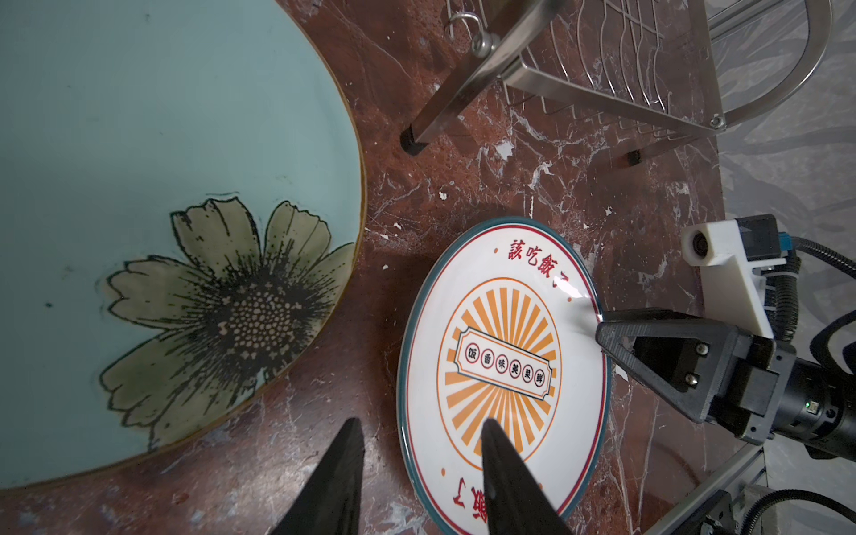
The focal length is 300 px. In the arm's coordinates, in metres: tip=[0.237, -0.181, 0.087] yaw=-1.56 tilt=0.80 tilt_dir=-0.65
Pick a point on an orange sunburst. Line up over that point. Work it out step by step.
Orange sunburst: at (500, 352)
Where the gripper would land: (343, 387)
Offset right in the picture ~ 0.111 m
Offset up in the picture ~ 0.010 m
Picture right, in the arm's axes = (cos(yaw), sin(yaw)) = (cos(-1.56), sin(-1.56)) = (0.011, -1.000)
Picture up, in the arm's axes = (-sin(yaw), cos(yaw)) = (1.000, 0.011)
Move = offset right * picture right + offset up * picture up = 0.111 * (0.011, -1.000) + 0.010 * (1.000, 0.011) = (0.011, -0.111) m
Target = tip + move = (0.237, -0.181) + (0.011, -0.111) = (0.248, -0.292) m
Distance to move = sqrt(0.011**2 + (-0.111)**2) = 0.112 m
Lined up before the move (within 0.02 m)? 0.112 >= 0.02, so no
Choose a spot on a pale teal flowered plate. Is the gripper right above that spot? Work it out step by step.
Pale teal flowered plate: at (138, 138)
Where the gripper would land: (343, 387)
Offset right in the picture ~ -0.090 m
Offset up in the picture ~ 0.102 m
Picture right, in the arm's axes = (cos(yaw), sin(yaw)) = (cos(-1.56), sin(-1.56)) = (0.011, -1.000)
Picture up, in the arm's axes = (-sin(yaw), cos(yaw)) = (1.000, 0.011)
Move = offset right * picture right + offset up * picture up = -0.090 * (0.011, -1.000) + 0.102 * (1.000, 0.011) = (0.101, 0.091) m
Target = tip + move = (0.237, -0.181) + (0.101, 0.091) = (0.338, -0.090) m
Distance to move = sqrt(0.101**2 + 0.091**2) = 0.136 m
Lined up (within 0.02 m)? 0.136 >= 0.02, so no
